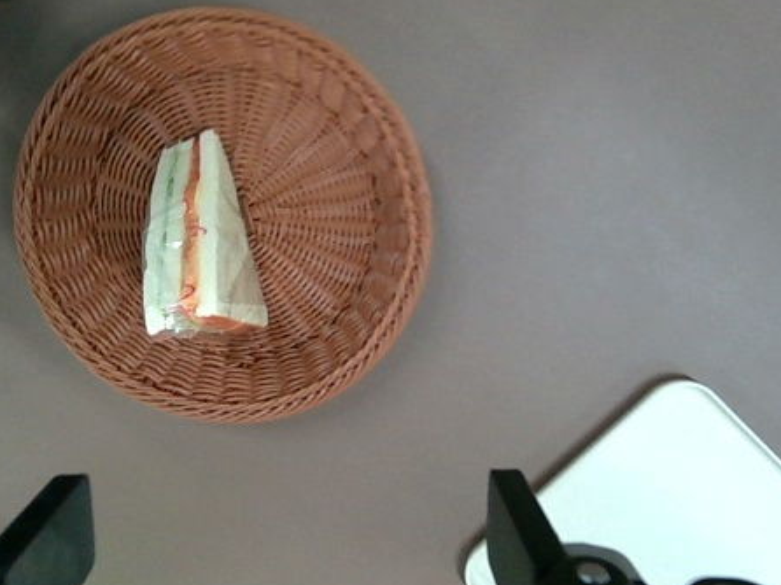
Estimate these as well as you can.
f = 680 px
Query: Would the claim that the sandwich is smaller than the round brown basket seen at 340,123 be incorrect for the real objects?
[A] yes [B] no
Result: [B]
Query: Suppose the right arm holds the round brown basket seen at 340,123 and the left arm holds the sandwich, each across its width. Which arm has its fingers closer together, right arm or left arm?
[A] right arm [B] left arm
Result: [B]
